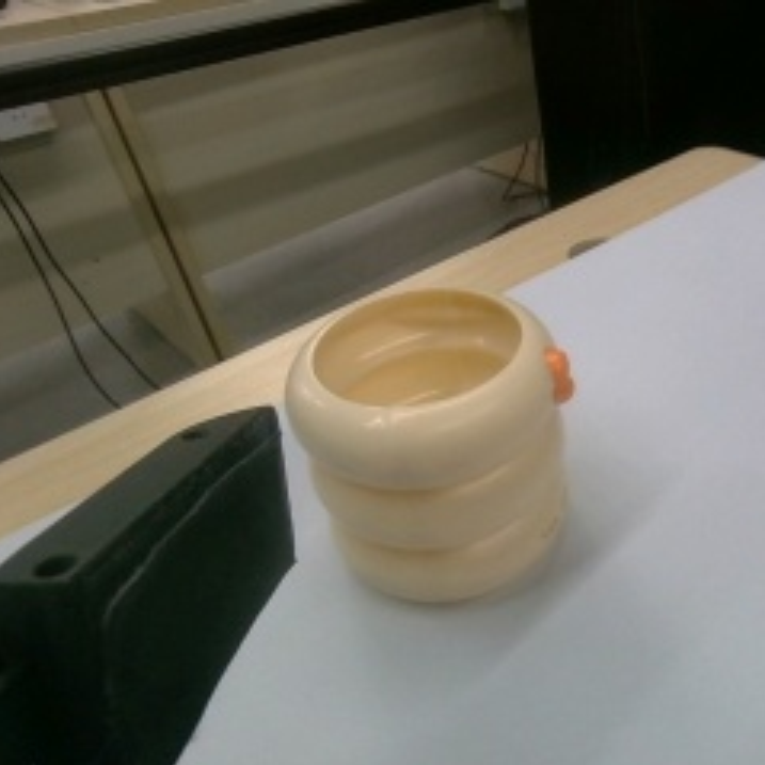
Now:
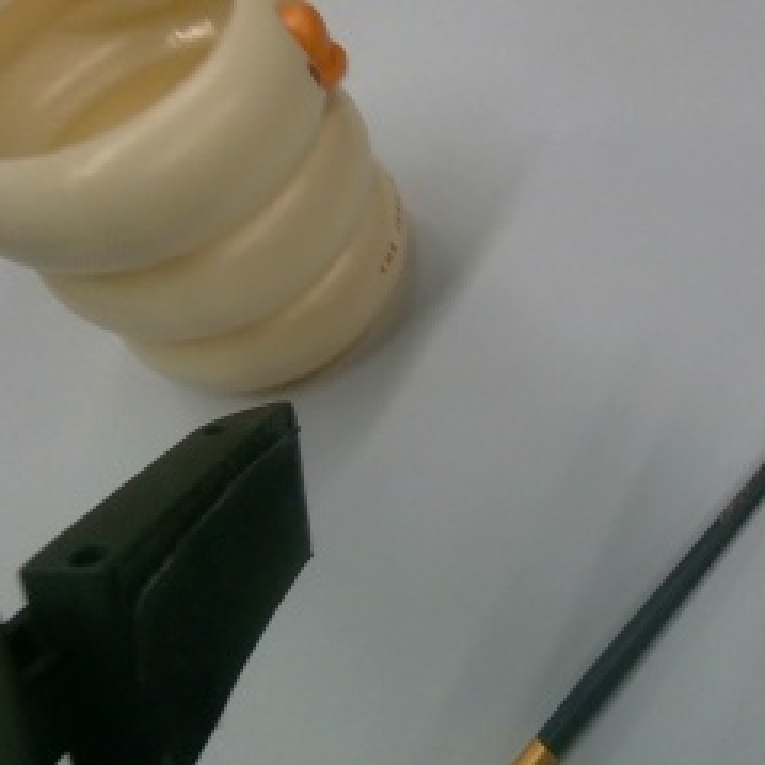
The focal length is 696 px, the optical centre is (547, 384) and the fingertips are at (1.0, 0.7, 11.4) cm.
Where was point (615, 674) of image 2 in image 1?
out of view
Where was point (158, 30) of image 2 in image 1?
[449, 333]
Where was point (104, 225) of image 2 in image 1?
[389, 455]
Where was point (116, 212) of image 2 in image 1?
[402, 450]
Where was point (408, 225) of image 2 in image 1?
[567, 510]
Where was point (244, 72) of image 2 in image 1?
[514, 385]
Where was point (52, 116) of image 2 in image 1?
[358, 368]
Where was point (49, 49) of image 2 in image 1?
[377, 329]
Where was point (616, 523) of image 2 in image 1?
out of view
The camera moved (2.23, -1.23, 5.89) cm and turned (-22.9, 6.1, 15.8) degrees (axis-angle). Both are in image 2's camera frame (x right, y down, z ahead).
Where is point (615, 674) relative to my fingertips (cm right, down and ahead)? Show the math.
Same point in image 1: out of view, so can't triangulate
Estimated depth ≈ 17.5 cm
Right of the camera = (x − centre x) × depth ÷ focal length = (615 − 547) × 17.5 ÷ 696 = 1.7 cm
Down from the camera = (y − centre y) × depth ÷ focal length = (674 − 384) × 17.5 ÷ 696 = 7.3 cm
Offset = (right, down, depth) − fingertips = (1.7, 7.3, 17.5) − (1.0, 0.7, 11.4) = (0.7, 6.6, 6.1) cm
Between the fingers? no
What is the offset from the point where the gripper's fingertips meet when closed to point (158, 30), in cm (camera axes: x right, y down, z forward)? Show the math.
Same point in image 1: (449, 333)
Lens distortion: small
With the camera's turn undone = (449, 333) rotated by (22.9, -6.1, -15.8) degrees = (303, 73)
Parallax in x = 303 − 158 = 145 px
Pixels from centre = 303 − 547 = -244 px
Depth = (focal length × move right − pixels from centre × move ahead) ÷ parallax = (696 × 2.23 − (-244) × 5.89) ÷ 145 = (1552.08 − (-1437.16)) ÷ 145 = 2989.24 ÷ 145 = 20.6 cm
Right of the camera = (x − centre x) × depth ÷ focal length = (158 − 547) × 20.6 ÷ 696 = -11.5 cm
Down from the camera = (y − centre y) × depth ÷ focal length = (30 − 384) × 20.6 ÷ 696 = -10.5 cm
Offset = (right, down, depth) − fingertips = (-11.5, -10.5, 20.6) − (1.0, 0.7, 11.4) = (-12.5, -11.2, 9.2) cm
Between the fingers? no
